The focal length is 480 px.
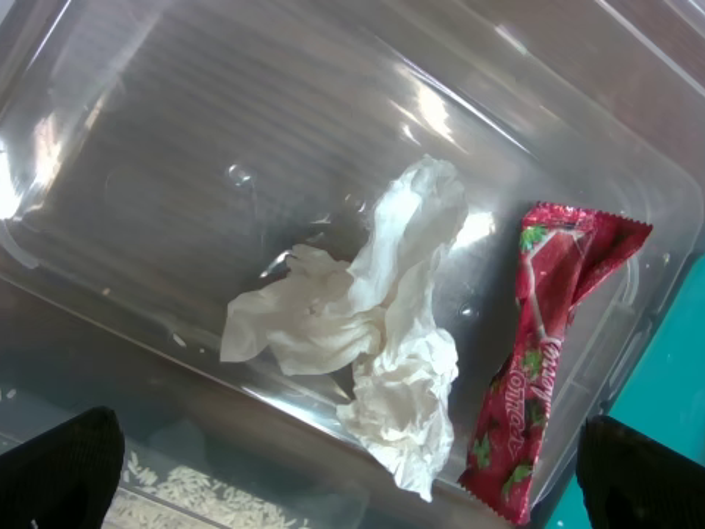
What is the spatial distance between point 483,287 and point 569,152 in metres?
0.080

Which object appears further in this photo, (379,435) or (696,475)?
(379,435)

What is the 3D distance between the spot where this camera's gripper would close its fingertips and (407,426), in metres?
0.091

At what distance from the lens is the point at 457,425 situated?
239mm

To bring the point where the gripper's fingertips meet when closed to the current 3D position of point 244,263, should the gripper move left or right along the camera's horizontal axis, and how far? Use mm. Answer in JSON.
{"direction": "left", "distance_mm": 47}

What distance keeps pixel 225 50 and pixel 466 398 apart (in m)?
0.197

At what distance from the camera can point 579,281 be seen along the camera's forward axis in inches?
8.33

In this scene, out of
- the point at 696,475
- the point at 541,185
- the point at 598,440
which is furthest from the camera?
the point at 541,185

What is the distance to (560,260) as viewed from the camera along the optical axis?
8.45 inches

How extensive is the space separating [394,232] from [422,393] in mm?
63

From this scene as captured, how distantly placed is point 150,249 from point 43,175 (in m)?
0.050

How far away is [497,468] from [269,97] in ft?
0.598

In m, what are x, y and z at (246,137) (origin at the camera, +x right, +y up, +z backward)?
(-0.046, 0.055, -0.206)

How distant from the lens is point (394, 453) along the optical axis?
0.594ft

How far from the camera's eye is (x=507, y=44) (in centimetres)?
22.5

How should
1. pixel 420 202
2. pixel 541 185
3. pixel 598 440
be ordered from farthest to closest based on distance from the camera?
pixel 541 185
pixel 420 202
pixel 598 440

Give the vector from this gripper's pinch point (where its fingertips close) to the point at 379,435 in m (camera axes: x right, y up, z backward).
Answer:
(0.011, -0.031, -0.086)

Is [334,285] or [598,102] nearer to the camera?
[334,285]

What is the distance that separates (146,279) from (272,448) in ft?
0.318

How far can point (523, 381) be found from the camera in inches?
7.81

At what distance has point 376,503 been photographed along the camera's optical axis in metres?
0.237

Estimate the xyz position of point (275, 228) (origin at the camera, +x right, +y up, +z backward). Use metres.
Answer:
(-0.034, 0.016, -0.213)

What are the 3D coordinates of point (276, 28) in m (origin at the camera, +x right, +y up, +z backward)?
(-0.032, 0.101, -0.203)

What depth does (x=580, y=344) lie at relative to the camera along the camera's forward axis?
0.249 meters

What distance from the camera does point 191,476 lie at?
217 mm

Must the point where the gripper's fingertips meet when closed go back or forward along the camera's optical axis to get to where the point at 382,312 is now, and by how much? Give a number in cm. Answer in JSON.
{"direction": "forward", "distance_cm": 7.8}

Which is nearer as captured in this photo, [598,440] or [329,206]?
[598,440]
